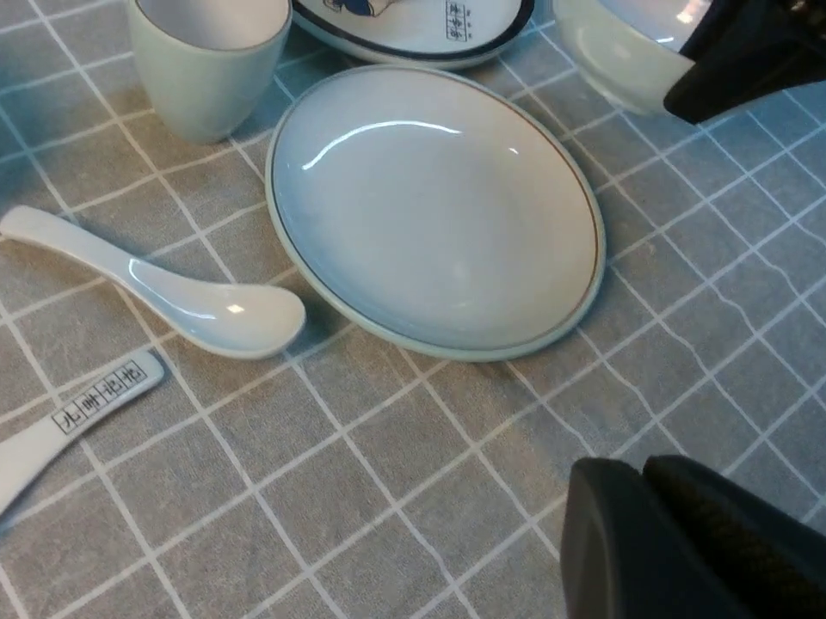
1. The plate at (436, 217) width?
~183 mm
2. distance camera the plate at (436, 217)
~415 mm
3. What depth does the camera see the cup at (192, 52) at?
~336 mm
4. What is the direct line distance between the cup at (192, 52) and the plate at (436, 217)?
~153 mm
